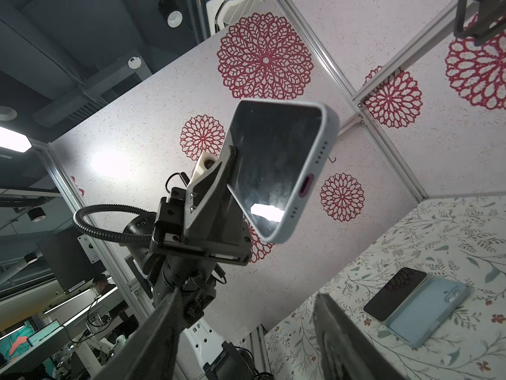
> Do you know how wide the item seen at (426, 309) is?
77 millimetres
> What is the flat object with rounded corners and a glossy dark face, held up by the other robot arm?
A smartphone
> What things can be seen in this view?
A robot arm holding a phone, a dark and pale blue flat item on a floral-patterned surface, pale walls with red round lace-like designs, metal framing and ceiling lights.
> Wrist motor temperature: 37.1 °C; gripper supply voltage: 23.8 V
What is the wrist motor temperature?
37.1 °C
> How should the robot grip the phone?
Gently by its edges, without pressing the screen
